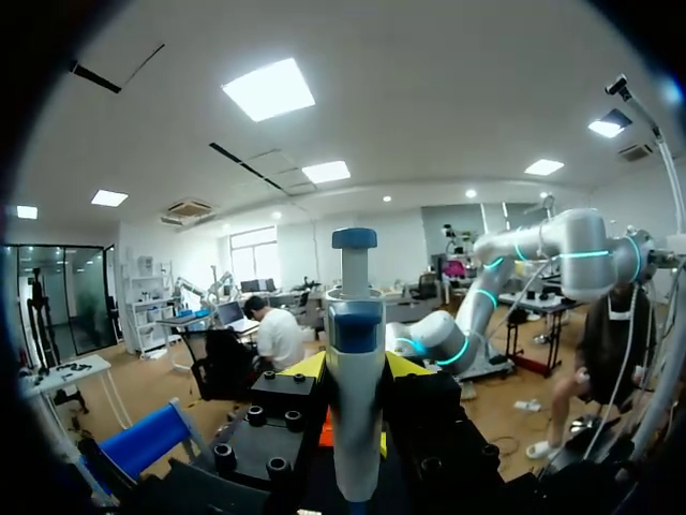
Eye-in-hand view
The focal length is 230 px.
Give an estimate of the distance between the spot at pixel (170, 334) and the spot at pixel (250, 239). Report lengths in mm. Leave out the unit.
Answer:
3217
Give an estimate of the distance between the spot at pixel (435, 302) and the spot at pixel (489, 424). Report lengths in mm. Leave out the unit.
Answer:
3600
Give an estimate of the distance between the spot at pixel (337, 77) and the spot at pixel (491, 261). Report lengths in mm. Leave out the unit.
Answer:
1667
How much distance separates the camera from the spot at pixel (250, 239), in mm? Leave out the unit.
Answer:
5634
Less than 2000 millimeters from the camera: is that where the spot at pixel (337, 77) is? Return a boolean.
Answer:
true
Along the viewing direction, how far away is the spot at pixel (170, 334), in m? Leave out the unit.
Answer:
3.563
